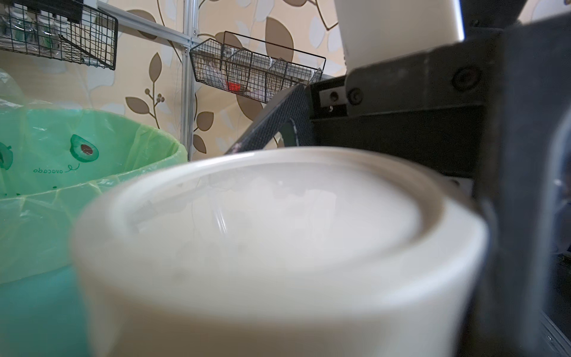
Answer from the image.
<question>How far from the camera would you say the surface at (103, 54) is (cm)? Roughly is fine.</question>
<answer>around 38cm</answer>
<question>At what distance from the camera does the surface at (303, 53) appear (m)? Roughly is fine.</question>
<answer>around 0.63m</answer>
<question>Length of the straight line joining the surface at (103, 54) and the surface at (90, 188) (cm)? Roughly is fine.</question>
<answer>around 35cm</answer>
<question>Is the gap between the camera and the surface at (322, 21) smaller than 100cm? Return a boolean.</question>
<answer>true</answer>
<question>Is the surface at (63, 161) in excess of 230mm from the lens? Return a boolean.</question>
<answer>true</answer>
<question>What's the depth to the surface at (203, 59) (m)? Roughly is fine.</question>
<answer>around 0.58m</answer>
